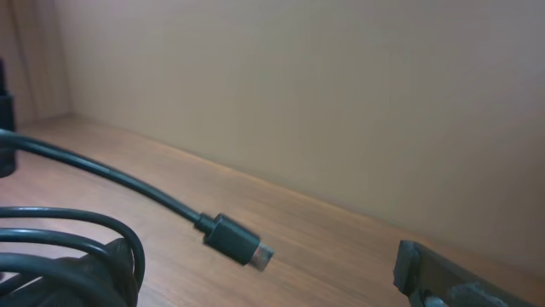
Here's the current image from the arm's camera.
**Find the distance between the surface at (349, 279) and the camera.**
Around 19.0 inches.

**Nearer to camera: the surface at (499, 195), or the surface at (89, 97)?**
The surface at (499, 195).

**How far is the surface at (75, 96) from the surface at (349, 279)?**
Around 40.1 inches.

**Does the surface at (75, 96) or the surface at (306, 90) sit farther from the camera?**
The surface at (75, 96).

